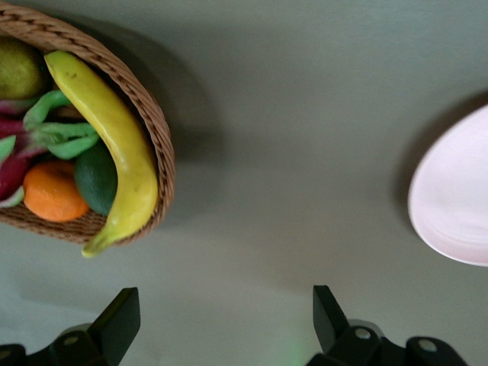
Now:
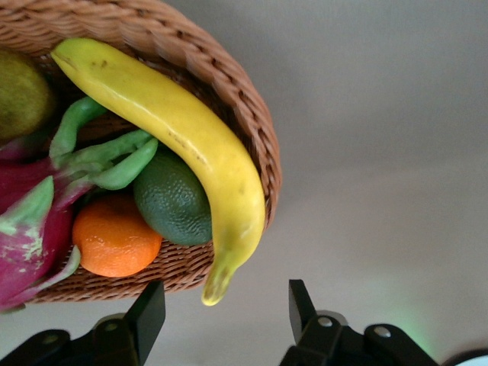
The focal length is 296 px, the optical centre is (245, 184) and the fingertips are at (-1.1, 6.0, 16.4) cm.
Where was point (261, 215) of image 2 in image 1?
[148, 211]
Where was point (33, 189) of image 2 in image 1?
[3, 139]
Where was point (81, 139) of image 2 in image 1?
[57, 114]
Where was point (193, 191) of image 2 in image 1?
[111, 178]
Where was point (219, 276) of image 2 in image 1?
[100, 239]
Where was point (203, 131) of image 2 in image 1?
[125, 141]
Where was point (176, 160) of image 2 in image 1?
[107, 153]
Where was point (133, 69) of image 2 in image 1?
[93, 84]
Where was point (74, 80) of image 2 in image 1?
[54, 78]
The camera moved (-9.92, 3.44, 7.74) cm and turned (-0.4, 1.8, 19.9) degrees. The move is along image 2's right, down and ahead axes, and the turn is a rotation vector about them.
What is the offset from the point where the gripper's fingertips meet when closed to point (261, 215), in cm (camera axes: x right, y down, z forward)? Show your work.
Same point in image 1: (148, 211)
Lens distortion: small
With the camera's turn undone = (148, 211) rotated by (0.4, -1.8, -19.9) degrees = (153, 243)
Disparity in x = 153 - 261 = -108 px
Pixels from centre = 153 - 245 = -92 px
Depth = (focal length · move right - pixels from centre · move ahead) / disparity = (296 · (-9.92) - (-92) · 7.74) / (-108) = (-2936.32 - (-712.08)) / (-108) = -2224.24 / (-108) = 20.6 cm
Right of the camera = (x - centre x) · depth / focal length = (261 - 245) · 20.6 / 296 = 1.1 cm
Down from the camera = (y - centre y) · depth / focal length = (215 - 184) · 20.6 / 296 = 2.2 cm
From the fingertips = (right, down, depth) - fingertips = (1.1, 2.2, 20.6) - (-1.1, 6.0, 16.4) = (2.2, -3.8, 4.2) cm
Would closing now pinch that exact spot? no
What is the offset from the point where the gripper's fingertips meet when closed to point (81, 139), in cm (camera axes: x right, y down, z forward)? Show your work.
Same point in image 1: (57, 114)
Lens distortion: small
With the camera's turn undone = (57, 114) rotated by (0.4, -1.8, -19.9) degrees = (30, 182)
Disparity in x = 30 - 81 = -51 px
Pixels from centre = 30 - 245 = -215 px
Depth = (focal length · move right - pixels from centre · move ahead) / disparity = (296 · (-9.92) - (-215) · 7.74) / (-51) = (-2936.32 - (-1664.1)) / (-51) = -1272.22 / (-51) = 24.9 cm
Right of the camera = (x - centre x) · depth / focal length = (81 - 245) · 24.9 / 296 = -13.8 cm
Down from the camera = (y - centre y) · depth / focal length = (139 - 184) · 24.9 / 296 = -3.8 cm
From the fingertips = (right, down, depth) - fingertips = (-13.8, -3.8, 24.9) - (-1.1, 6.0, 16.4) = (-12.7, -9.8, 8.5) cm
Would closing now pinch that exact spot? no
